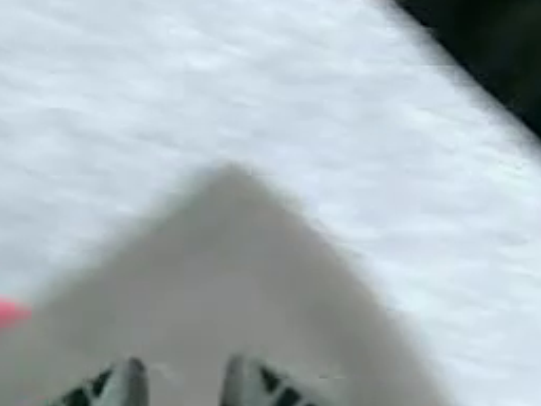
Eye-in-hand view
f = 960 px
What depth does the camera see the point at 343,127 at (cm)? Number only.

41.0

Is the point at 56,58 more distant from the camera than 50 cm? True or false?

false

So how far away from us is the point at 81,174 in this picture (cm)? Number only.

35.4

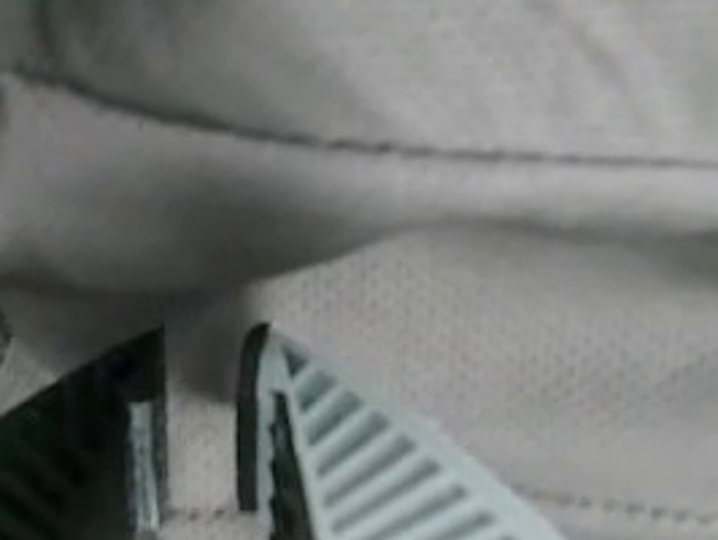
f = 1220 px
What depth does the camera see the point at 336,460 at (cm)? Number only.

10.6

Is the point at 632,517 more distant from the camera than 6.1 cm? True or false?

true

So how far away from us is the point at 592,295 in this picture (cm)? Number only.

13.3

